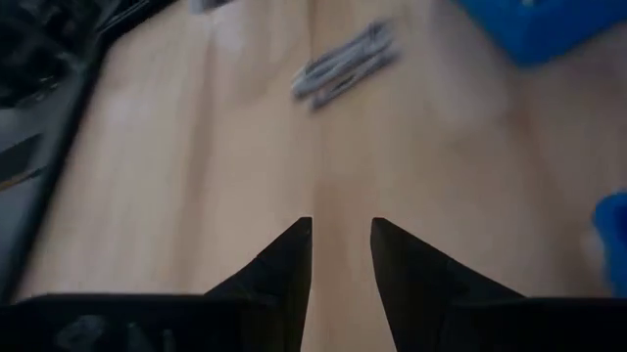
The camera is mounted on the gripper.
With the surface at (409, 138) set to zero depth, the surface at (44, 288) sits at 5.3 inches.
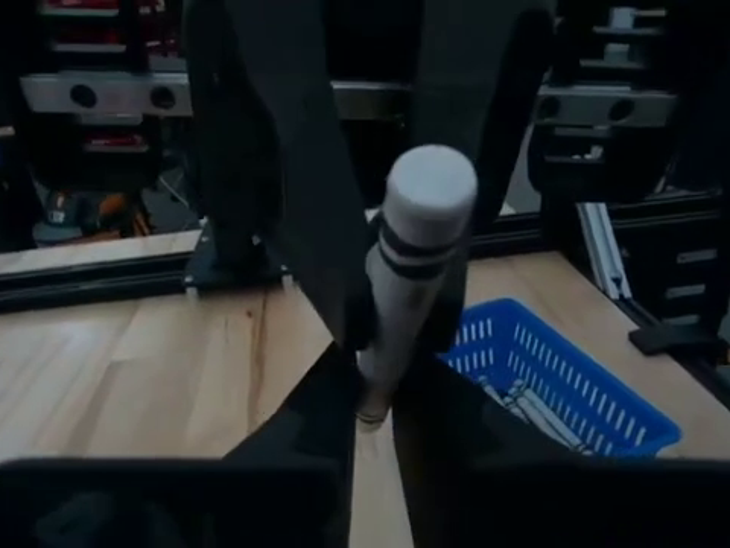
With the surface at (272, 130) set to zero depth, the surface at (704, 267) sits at 19.5 inches.
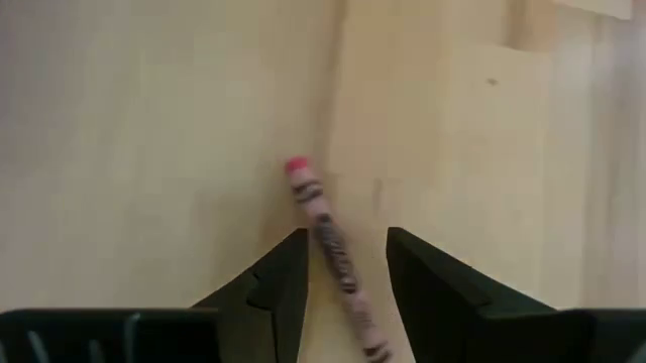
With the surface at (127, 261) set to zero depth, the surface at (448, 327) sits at -1.7 inches.
